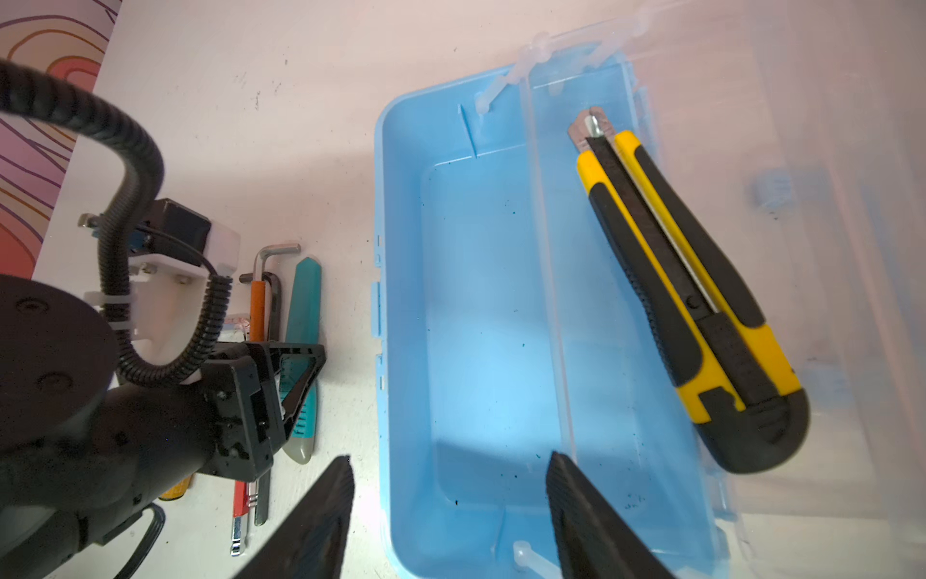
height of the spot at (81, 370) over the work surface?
Its height is 0.180 meters.
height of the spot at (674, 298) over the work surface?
It's 0.090 meters up.
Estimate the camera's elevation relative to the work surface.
The camera is at 0.246 meters.
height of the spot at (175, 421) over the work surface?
Its height is 0.119 meters.
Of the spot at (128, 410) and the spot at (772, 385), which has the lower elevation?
The spot at (772, 385) is lower.
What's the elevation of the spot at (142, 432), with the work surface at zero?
Its height is 0.133 meters.
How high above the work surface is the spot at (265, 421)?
It's 0.079 meters up.
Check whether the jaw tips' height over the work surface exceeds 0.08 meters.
Yes
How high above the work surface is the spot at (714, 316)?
Its height is 0.092 meters.
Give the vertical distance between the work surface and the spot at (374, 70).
Its height is 0.000 meters.
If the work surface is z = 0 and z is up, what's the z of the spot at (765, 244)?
It's 0.000 meters up.
